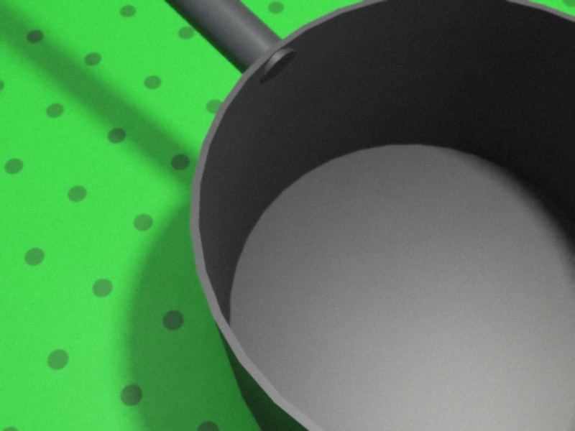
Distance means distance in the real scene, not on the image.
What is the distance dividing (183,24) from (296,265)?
174 mm

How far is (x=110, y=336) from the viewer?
363mm

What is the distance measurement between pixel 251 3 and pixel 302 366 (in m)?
0.23

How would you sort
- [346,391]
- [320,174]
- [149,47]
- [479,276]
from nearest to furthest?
1. [346,391]
2. [479,276]
3. [320,174]
4. [149,47]

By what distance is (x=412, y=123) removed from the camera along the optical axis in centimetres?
39.1

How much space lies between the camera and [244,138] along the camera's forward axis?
1.039 feet

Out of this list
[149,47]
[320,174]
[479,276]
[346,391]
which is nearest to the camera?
[346,391]

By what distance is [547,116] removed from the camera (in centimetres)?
35.3

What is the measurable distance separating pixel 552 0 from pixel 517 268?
18.7 cm

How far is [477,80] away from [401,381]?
5.78 inches

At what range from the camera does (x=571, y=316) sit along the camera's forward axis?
36.3cm

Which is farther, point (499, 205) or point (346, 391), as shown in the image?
point (499, 205)

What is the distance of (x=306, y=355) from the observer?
0.35m

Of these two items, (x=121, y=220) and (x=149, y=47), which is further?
(x=149, y=47)

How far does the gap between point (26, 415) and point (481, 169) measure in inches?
10.23

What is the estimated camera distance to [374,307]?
0.36 metres

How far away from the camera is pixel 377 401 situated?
344 millimetres

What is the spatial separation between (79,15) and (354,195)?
0.679 feet

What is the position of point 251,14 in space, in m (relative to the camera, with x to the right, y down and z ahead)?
(-0.015, -0.082, 0.305)

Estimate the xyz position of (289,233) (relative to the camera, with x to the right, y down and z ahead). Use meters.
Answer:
(0.001, 0.009, 0.384)

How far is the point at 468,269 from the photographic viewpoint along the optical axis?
374 millimetres

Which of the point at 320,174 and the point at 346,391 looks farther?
the point at 320,174

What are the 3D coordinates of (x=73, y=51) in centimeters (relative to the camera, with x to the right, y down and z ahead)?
(-12.7, -9.8, 44.3)
